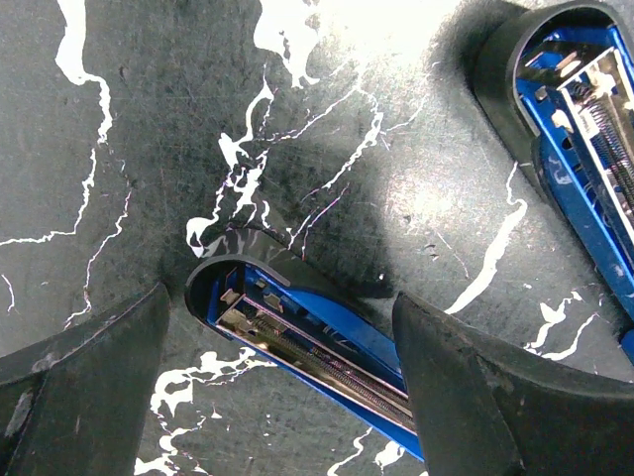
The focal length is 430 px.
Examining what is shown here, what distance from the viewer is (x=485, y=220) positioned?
0.15 metres

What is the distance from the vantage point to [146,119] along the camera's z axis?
0.12 meters

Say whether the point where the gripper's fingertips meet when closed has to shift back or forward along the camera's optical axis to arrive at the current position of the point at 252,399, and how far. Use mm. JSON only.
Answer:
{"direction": "forward", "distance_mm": 27}

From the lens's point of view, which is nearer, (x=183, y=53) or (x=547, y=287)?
(x=183, y=53)

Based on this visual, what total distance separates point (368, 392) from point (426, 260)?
49 mm

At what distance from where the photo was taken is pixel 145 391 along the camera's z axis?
121 mm

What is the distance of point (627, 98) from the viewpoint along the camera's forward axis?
3.97 inches

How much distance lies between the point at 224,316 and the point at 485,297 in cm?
9.6

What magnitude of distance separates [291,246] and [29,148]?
0.276 ft

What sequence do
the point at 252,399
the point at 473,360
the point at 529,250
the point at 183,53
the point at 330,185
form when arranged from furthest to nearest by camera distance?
the point at 252,399 → the point at 529,250 → the point at 330,185 → the point at 183,53 → the point at 473,360

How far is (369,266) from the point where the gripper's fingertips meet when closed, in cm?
3.3

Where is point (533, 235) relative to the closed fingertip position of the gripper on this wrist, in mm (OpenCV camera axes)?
(88, -20, 3)

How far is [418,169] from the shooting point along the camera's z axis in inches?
5.33

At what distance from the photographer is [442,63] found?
0.12 meters

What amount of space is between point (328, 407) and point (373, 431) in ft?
0.09

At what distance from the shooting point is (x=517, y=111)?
0.343 feet

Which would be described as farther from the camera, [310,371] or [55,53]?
[310,371]

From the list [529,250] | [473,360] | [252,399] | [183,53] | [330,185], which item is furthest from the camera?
[252,399]

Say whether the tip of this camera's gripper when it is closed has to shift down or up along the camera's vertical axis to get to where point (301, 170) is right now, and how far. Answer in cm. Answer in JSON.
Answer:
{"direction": "up", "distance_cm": 4.0}

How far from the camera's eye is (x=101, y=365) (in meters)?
0.09

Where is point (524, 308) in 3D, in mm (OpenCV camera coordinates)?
(78, 27, 168)

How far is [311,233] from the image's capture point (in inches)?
5.58

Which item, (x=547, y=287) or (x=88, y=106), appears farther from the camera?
(x=547, y=287)

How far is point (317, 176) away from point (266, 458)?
13.9cm

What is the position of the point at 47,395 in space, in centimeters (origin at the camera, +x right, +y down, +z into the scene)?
(-4.7, 2.7, 7.0)

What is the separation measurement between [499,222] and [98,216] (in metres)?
0.13

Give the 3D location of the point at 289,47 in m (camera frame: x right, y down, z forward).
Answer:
(-0.007, -0.051, 0.114)
